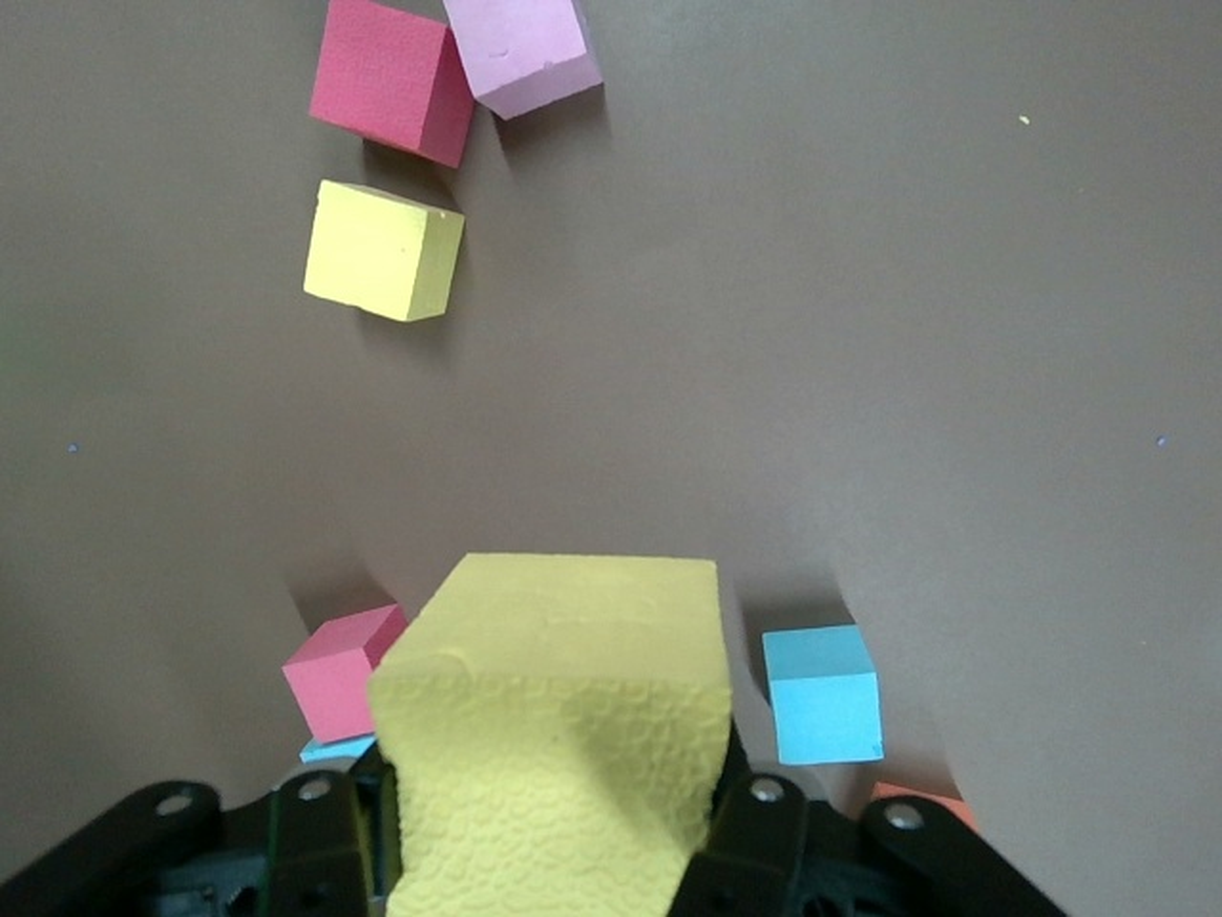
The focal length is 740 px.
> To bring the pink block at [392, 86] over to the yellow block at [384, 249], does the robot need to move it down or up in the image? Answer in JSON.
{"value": "down"}
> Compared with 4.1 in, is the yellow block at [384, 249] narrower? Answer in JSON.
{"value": true}
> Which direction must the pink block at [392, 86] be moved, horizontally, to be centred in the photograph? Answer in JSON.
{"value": "right"}
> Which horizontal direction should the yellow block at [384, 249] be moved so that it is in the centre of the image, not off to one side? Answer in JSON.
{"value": "right"}
